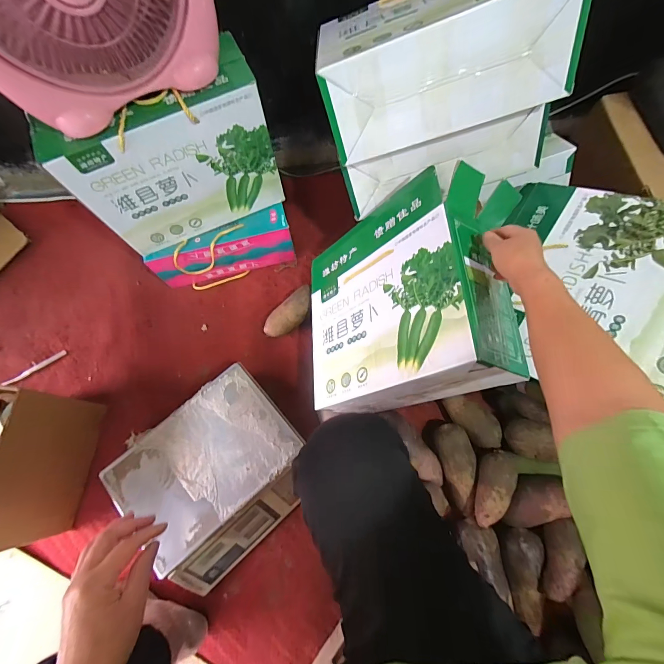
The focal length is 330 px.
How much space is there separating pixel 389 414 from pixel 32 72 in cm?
77.5

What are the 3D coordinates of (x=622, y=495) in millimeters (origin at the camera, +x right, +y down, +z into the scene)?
(183, 103, 209)

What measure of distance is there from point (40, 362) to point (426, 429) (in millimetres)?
941

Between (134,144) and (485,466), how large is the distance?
84.2 cm

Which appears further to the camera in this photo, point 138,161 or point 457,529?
point 457,529

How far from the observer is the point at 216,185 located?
0.67 metres

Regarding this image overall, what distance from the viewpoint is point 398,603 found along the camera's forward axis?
33.6 centimetres

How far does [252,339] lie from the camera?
32.10 inches

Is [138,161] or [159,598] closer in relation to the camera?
[138,161]

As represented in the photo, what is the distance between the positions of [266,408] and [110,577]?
15.03 inches

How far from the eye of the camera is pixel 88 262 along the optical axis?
0.91 meters

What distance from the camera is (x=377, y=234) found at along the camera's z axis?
63.2 cm

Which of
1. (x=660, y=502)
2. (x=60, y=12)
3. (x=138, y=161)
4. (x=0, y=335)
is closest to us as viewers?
(x=660, y=502)

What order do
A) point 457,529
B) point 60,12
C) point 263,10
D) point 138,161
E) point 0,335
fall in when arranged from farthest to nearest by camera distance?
point 0,335, point 263,10, point 457,529, point 138,161, point 60,12

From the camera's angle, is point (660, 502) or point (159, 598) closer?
point (660, 502)

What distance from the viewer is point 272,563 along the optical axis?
67.3cm

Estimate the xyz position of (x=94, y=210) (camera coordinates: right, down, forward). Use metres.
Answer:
(-0.425, -0.217, 0.594)

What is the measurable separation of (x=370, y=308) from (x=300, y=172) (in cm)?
60.6

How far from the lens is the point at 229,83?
1.809 feet

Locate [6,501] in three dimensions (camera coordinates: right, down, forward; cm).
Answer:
(-55.7, 29.0, 56.8)

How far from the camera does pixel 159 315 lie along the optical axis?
86.4 cm

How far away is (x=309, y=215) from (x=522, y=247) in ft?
2.48

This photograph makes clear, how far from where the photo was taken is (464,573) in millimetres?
358
